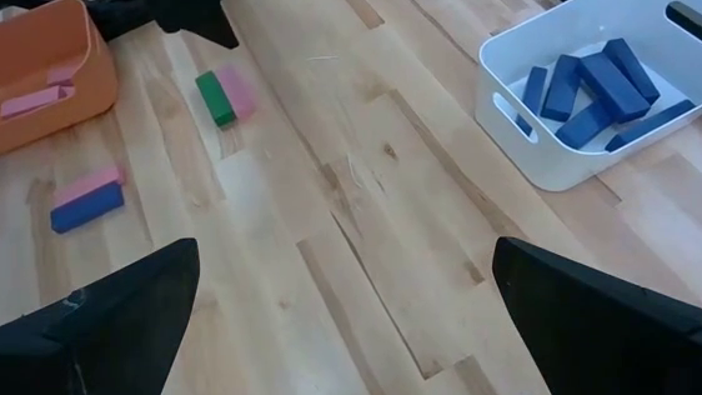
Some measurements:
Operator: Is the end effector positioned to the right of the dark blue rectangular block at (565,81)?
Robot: No
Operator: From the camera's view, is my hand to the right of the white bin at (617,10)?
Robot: No
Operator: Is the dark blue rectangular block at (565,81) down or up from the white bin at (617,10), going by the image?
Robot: Down
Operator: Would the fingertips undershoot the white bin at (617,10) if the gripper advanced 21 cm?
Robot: Yes
